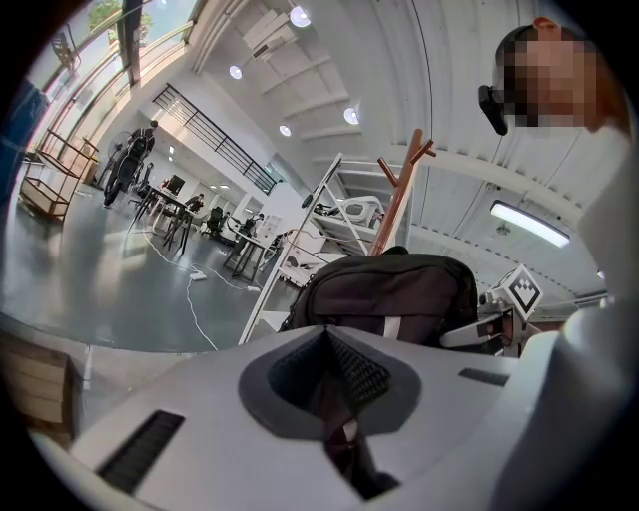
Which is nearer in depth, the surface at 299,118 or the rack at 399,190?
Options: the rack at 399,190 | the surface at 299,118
the rack at 399,190
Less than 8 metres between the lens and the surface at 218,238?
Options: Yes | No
Yes
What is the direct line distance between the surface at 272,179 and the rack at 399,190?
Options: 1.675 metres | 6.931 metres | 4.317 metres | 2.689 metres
6.931 metres
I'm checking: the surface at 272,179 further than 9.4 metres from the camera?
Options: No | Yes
No
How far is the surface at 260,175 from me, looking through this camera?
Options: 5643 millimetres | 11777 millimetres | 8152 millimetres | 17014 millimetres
5643 millimetres
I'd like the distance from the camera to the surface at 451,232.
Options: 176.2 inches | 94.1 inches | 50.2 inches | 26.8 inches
94.1 inches
